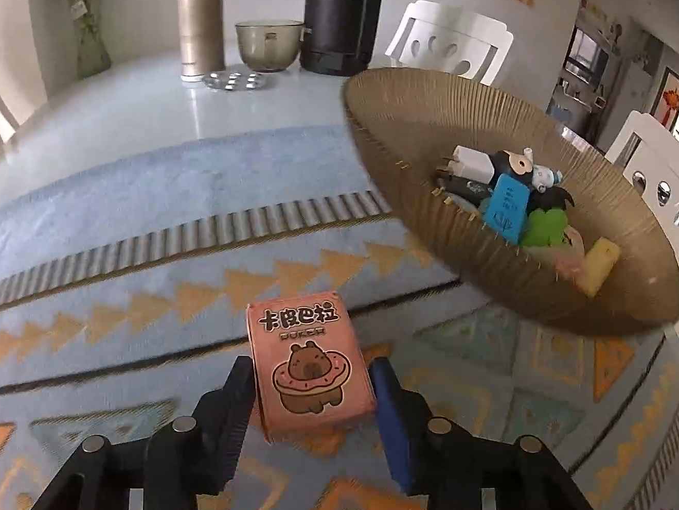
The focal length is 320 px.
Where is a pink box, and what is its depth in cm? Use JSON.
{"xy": [311, 375], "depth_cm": 10.7}
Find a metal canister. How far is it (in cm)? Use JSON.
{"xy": [209, 51], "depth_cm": 34.7}
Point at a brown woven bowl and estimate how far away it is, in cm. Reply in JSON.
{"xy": [409, 119], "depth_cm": 21.5}
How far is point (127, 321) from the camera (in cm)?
13.8
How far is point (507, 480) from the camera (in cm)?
5.8
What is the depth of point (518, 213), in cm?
15.3
